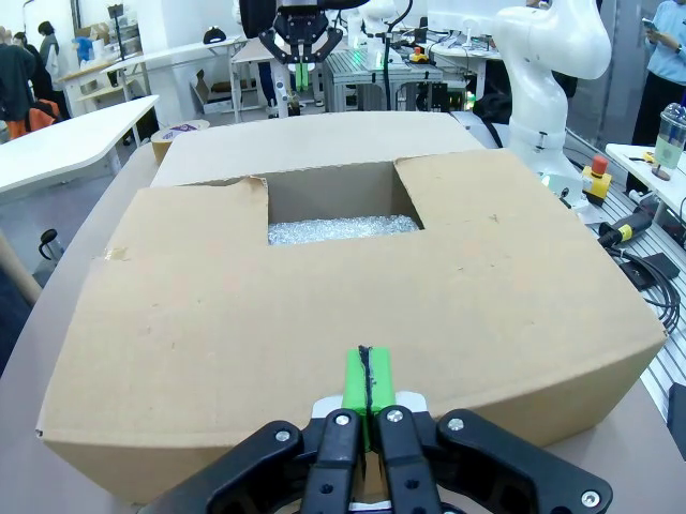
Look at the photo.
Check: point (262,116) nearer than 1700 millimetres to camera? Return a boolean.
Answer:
False
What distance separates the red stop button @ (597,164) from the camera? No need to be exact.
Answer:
721 millimetres.
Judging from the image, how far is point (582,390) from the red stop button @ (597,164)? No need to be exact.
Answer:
767 millimetres.
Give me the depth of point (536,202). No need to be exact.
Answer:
275 millimetres.
